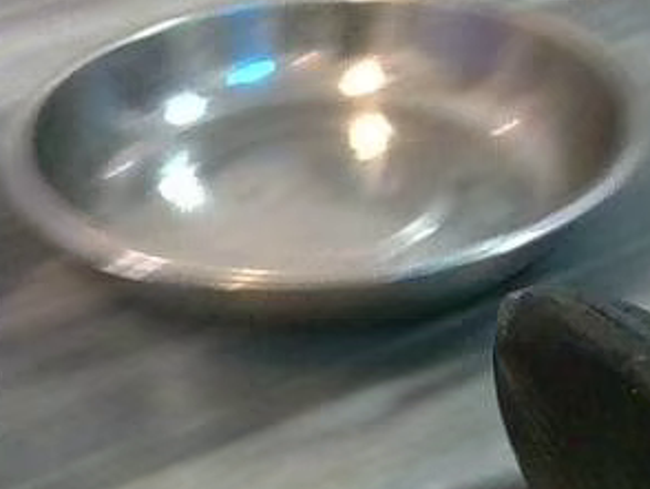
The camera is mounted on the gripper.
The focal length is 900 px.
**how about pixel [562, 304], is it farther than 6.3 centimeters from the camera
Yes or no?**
Yes.

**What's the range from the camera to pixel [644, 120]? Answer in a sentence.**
The estimated depth of pixel [644, 120] from the camera is 21.7 centimeters.

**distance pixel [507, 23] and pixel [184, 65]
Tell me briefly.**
Straight-line distance, pixel [507, 23] to pixel [184, 65]: 9.7 centimeters.

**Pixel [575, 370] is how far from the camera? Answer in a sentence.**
Pixel [575, 370] appears at a camera distance of 9.0 centimeters.

